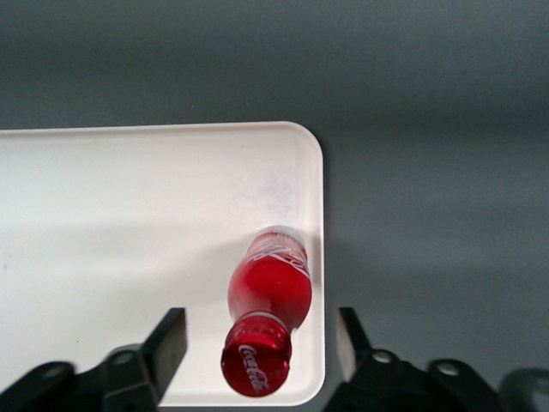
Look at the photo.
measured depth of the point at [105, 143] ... 302 mm
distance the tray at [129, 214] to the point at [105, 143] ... 68 mm
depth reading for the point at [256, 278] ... 183 mm
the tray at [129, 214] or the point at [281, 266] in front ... The point at [281, 266]
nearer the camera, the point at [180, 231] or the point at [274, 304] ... The point at [274, 304]
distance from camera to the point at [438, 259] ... 307 mm
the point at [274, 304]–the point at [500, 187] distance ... 252 mm
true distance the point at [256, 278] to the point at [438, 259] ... 205 mm
